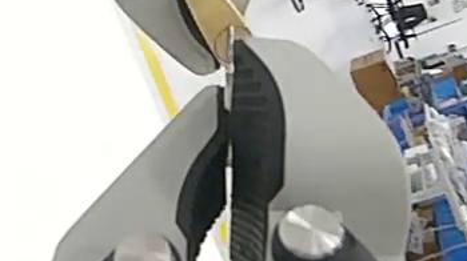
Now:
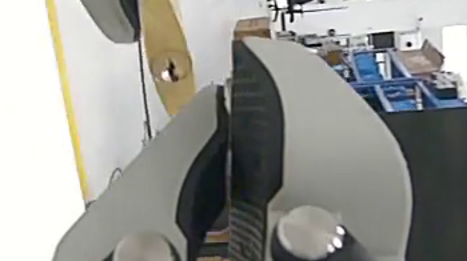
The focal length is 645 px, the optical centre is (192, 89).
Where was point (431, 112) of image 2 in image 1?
out of view
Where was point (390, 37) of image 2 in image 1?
out of view
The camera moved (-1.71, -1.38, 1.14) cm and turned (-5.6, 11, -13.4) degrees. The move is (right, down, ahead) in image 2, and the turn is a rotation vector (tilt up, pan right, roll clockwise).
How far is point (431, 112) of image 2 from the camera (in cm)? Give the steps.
In image 1: out of view, so can't triangulate
Depth ≈ 194.0 cm
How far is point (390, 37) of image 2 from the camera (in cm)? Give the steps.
In image 1: out of view, so can't triangulate
Depth ≈ 625.3 cm
